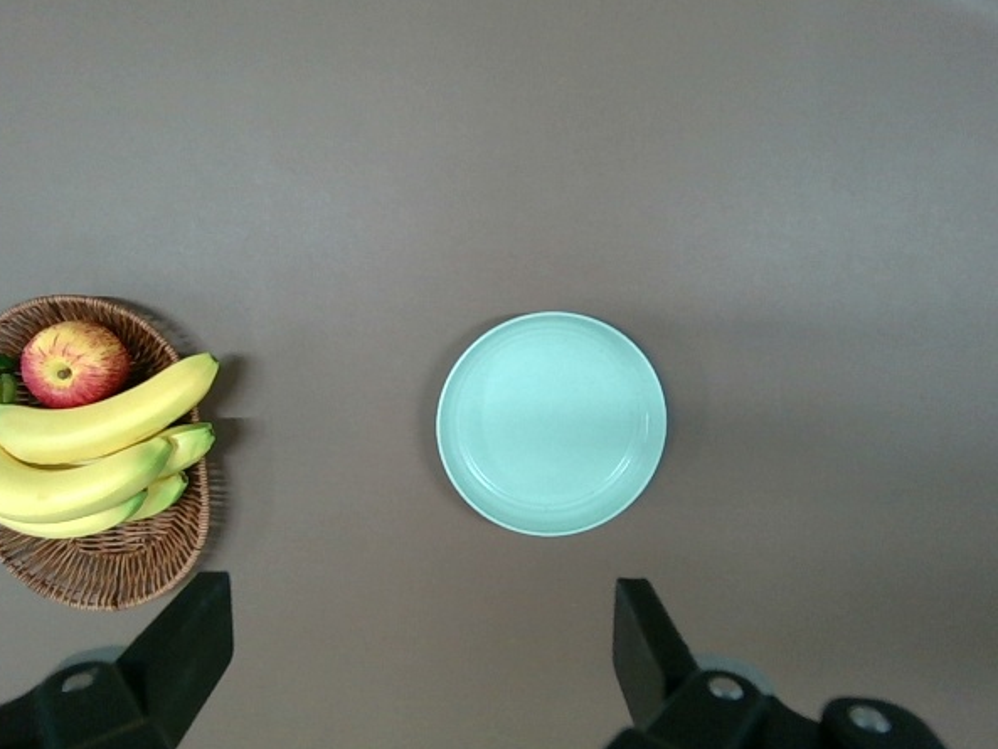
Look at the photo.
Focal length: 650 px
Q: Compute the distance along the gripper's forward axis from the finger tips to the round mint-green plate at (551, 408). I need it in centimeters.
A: 41.6 centimeters in the pointing direction.
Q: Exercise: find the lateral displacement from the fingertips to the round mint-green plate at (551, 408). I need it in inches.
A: From here, 3.4 inches to the right.
